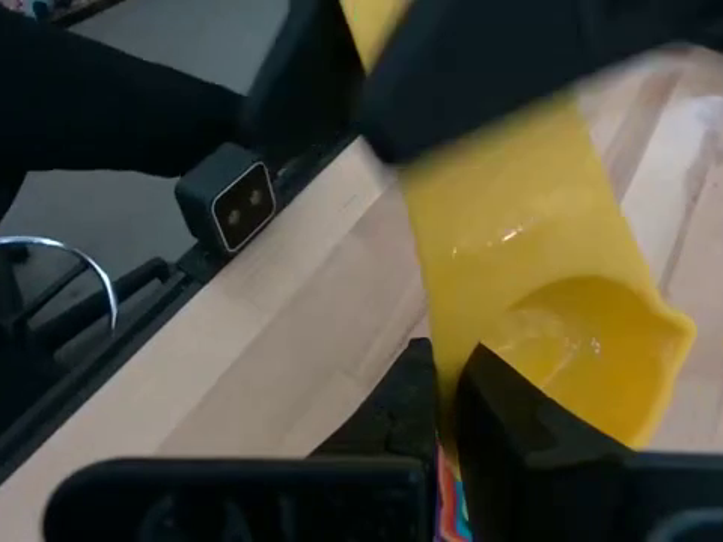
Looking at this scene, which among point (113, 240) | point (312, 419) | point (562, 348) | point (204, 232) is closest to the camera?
point (562, 348)

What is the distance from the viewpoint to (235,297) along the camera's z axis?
0.941 ft

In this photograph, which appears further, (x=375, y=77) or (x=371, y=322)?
(x=371, y=322)

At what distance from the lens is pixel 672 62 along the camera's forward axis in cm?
44.7

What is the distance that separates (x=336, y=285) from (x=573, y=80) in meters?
0.222

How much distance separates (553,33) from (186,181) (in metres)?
0.227

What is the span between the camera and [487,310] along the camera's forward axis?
0.327ft

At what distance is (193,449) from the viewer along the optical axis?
238 millimetres

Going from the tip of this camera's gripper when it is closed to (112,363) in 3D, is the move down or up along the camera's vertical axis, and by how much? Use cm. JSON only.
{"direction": "down", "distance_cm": 3.0}

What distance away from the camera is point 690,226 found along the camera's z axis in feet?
1.084

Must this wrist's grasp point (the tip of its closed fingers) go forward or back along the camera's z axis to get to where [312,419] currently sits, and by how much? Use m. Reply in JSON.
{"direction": "forward", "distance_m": 0.139}

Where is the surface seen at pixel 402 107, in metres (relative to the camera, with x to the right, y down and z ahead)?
(0.006, -0.024, 0.072)

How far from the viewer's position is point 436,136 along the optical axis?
7.5 cm

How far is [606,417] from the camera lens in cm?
11.4

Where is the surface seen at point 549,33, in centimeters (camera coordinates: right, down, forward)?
(3.1, -3.9, 7.7)

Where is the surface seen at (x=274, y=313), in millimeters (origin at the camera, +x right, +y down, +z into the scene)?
(-49, 25, 281)

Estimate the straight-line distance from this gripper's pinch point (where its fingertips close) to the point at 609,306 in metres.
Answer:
0.045

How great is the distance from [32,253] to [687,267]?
133.7cm

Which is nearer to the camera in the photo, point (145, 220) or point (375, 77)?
point (375, 77)

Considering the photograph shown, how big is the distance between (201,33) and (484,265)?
82.48 inches

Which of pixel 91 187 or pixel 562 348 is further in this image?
pixel 91 187

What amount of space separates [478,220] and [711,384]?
0.251 m

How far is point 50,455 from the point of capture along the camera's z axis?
23.5 cm

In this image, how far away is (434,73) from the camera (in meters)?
0.072

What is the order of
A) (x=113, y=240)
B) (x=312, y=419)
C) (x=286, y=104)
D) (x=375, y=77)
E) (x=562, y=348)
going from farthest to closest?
(x=113, y=240) > (x=312, y=419) > (x=562, y=348) > (x=286, y=104) > (x=375, y=77)

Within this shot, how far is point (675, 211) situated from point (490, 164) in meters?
0.308

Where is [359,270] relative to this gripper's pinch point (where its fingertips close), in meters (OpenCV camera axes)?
(-0.017, -0.019, 0.191)
